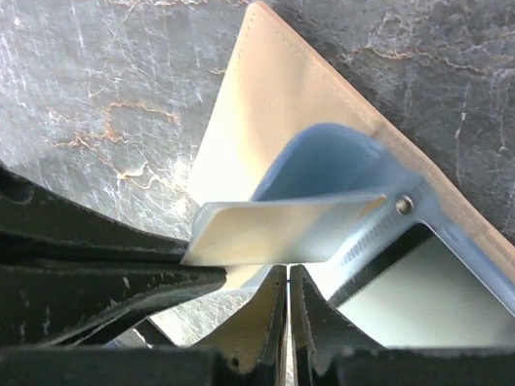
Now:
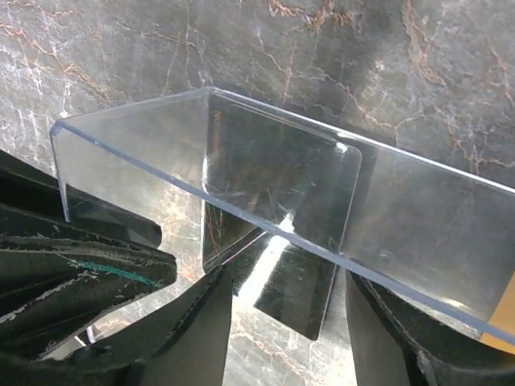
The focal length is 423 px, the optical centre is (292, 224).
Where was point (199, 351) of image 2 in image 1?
on the gripper
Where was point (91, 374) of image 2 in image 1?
on the gripper
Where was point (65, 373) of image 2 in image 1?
on the gripper
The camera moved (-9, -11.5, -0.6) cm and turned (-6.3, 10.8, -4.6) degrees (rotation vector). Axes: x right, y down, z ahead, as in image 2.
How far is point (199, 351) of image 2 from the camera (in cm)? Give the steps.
Match in image 1: it moves with the camera, so can't triangulate
Depth by eye ≈ 9.6 cm
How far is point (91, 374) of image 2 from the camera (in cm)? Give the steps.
Match in image 1: it moves with the camera, so can't triangulate
Depth by eye ≈ 4.6 cm
